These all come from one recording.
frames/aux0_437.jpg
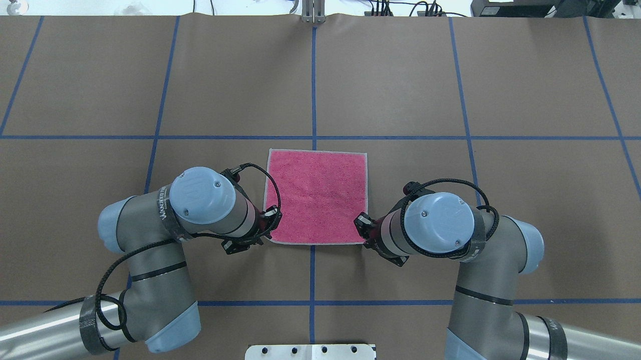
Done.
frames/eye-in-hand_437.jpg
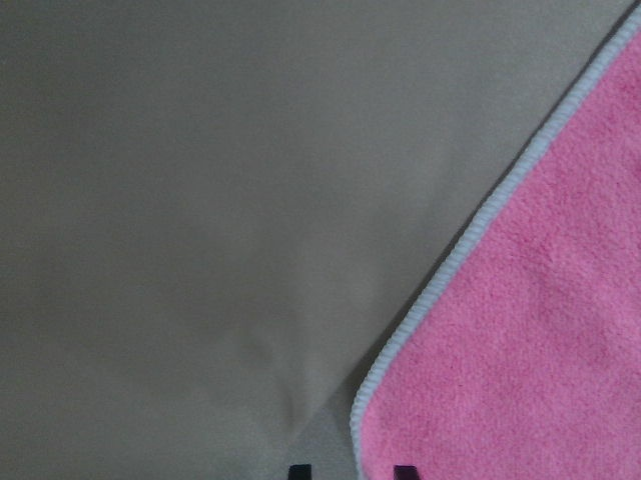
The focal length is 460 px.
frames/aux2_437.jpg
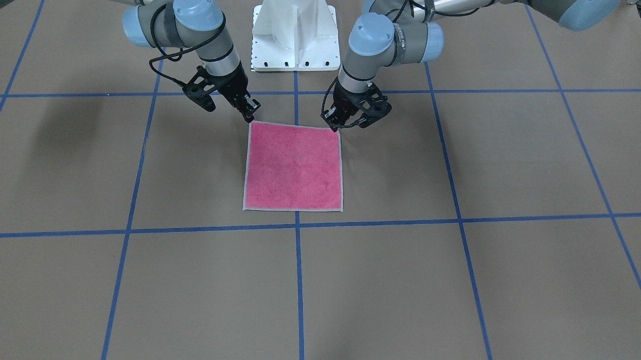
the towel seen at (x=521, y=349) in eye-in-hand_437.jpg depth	174 mm
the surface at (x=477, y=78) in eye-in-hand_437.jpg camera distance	170 mm
